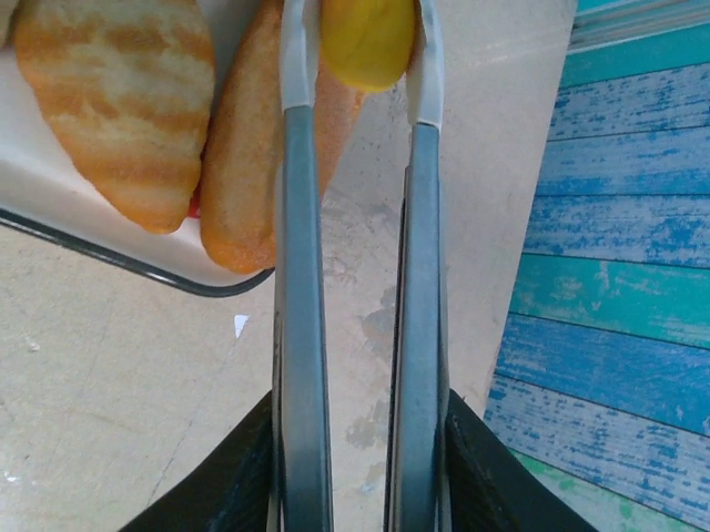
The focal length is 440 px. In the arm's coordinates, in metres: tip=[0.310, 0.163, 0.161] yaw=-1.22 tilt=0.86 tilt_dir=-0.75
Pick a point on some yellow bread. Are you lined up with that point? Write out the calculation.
Yellow bread: pixel (366, 39)
Spot straight below the gripper: (126, 305)
Offset right in the image ≈ 0.021 m
Offset up in the image ≈ 0.087 m
Image right, in the arm's axes = (cos(yaw), sin(yaw)) = (cos(-1.22), sin(-1.22)) = (0.344, -0.939)
Image up, in the arm's axes = (-sin(yaw), cos(yaw)) = (0.939, 0.344)
Move = offset right · image right + offset up · image up = 0.021 · (0.344, -0.939) + 0.087 · (0.939, 0.344) = (0.089, 0.010) m
New position = tip + move = (0.310, 0.163) + (0.089, 0.010) = (0.399, 0.173) m
Length of the move = √(0.089² + 0.010²) = 0.090 m
Lined up (within 0.02 m)? 0.090 ≥ 0.02, so no
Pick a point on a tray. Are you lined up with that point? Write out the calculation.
Tray: pixel (111, 264)
Spot straight below the gripper: (126, 305)
Offset right in the image ≈ -0.010 m
Offset up in the image ≈ 0.022 m
Image right, in the arm's axes = (cos(yaw), sin(yaw)) = (cos(-1.22), sin(-1.22)) = (0.344, -0.939)
Image up, in the arm's axes = (-sin(yaw), cos(yaw)) = (0.939, 0.344)
Move = offset right · image right + offset up · image up = -0.010 · (0.344, -0.939) + 0.022 · (0.939, 0.344) = (0.017, 0.017) m
New position = tip + move = (0.310, 0.163) + (0.017, 0.017) = (0.327, 0.180) m
Length of the move = √(0.017² + 0.017²) = 0.024 m
Lined up (within 0.02 m)? 0.024 ≥ 0.02, so no
